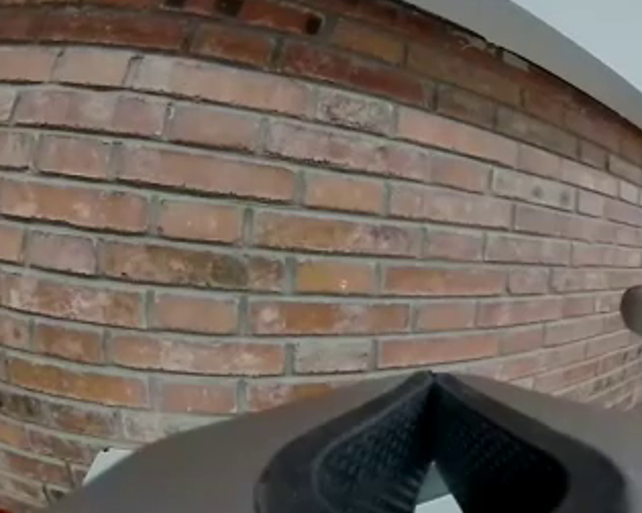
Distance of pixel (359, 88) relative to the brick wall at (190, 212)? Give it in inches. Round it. roughly 11 inches
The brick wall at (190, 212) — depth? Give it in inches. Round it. roughly 16 inches
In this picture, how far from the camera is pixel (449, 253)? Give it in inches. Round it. roughly 18 inches
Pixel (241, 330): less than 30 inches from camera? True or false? true
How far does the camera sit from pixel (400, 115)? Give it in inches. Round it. roughly 16 inches
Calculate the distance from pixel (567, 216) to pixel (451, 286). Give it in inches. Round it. roughly 12 inches
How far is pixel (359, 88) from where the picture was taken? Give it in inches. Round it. roughly 16 inches
